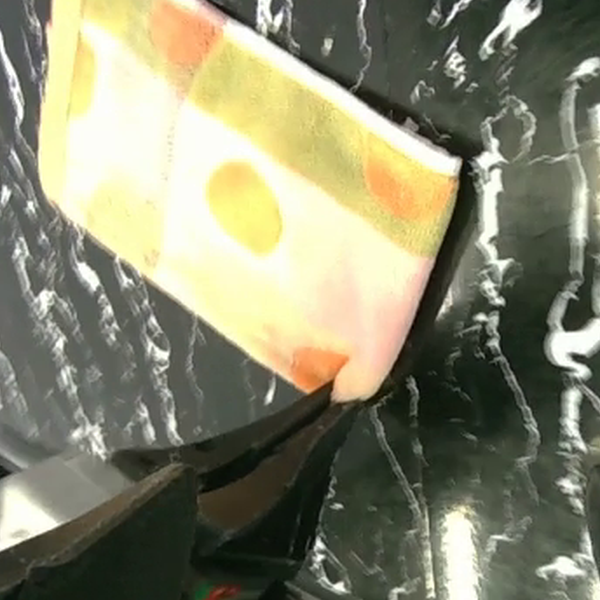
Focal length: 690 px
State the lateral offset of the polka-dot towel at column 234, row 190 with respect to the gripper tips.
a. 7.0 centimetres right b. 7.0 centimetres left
b
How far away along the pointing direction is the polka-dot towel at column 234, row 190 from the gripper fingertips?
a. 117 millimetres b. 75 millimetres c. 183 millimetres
c
